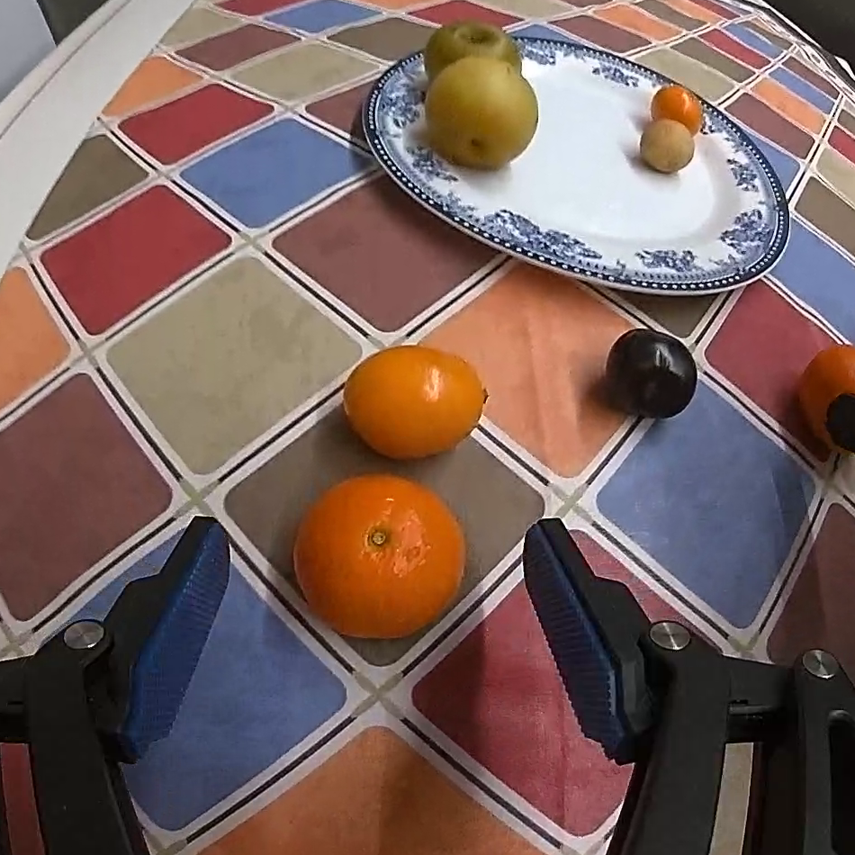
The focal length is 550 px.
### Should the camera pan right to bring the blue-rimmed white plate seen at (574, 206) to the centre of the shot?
Yes.

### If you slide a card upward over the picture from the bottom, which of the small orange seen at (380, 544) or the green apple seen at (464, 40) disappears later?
The green apple.

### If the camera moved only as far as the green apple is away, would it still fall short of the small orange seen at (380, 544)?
No.

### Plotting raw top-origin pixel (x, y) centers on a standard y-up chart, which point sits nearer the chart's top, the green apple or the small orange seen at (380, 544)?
The small orange.

